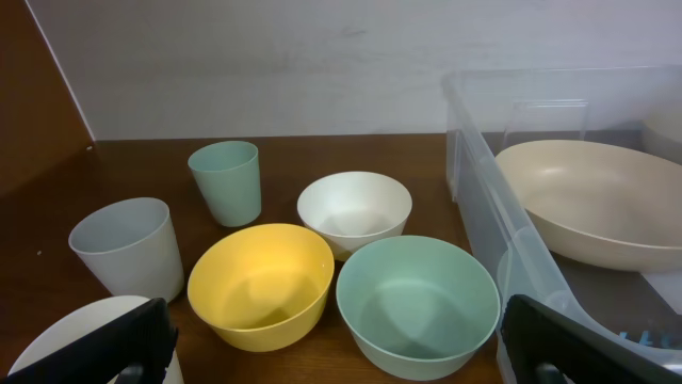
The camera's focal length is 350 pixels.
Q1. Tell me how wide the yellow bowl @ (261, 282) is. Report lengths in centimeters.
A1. 10.6 centimeters, roughly.

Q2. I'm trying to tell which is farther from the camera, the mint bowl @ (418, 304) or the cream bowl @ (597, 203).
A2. I'd go with the cream bowl.

